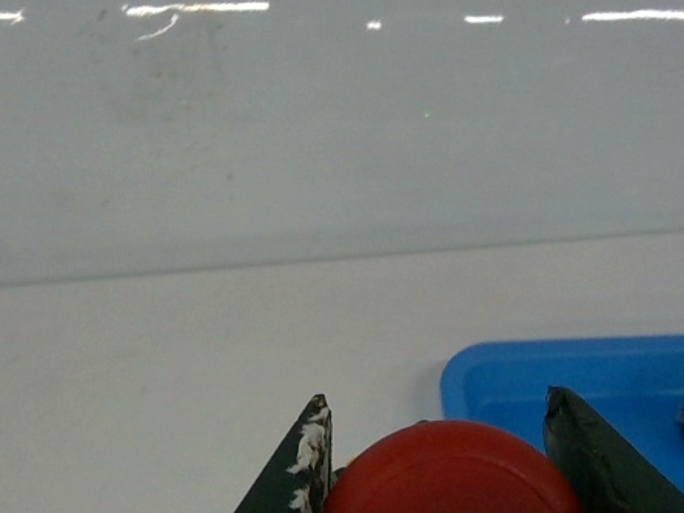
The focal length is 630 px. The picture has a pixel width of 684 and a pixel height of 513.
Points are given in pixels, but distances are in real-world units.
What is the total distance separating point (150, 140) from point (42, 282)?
0.478ft

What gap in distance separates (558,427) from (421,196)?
419mm

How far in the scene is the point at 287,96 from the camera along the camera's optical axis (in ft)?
1.51

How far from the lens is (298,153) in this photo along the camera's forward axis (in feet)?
1.57

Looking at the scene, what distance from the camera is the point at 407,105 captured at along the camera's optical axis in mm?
468

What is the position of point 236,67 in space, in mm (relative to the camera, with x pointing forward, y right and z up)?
(450, -74, 134)

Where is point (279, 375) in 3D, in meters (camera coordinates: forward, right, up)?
(0.405, -0.040, -0.077)

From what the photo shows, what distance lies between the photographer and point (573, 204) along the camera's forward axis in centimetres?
51.1

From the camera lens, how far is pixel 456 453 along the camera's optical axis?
3.11 inches

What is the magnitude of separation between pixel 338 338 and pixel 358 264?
81 millimetres

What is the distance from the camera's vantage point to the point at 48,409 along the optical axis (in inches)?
15.50

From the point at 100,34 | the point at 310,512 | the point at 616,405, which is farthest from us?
the point at 100,34

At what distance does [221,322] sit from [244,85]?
0.559 ft

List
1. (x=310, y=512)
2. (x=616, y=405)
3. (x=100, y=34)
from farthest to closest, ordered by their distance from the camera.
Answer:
(x=100, y=34), (x=616, y=405), (x=310, y=512)

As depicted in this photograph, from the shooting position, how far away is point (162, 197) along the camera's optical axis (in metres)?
0.49

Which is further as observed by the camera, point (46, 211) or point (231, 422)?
point (46, 211)

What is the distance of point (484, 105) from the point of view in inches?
18.57

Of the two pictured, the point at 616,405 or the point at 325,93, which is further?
the point at 325,93

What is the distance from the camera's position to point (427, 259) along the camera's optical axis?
19.38 inches

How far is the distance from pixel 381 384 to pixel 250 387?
0.08 metres

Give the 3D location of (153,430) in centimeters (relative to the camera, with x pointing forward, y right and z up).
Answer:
(37.7, -11.2, -10.5)

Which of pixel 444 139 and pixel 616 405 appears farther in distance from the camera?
pixel 444 139

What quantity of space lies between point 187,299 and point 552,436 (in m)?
0.40
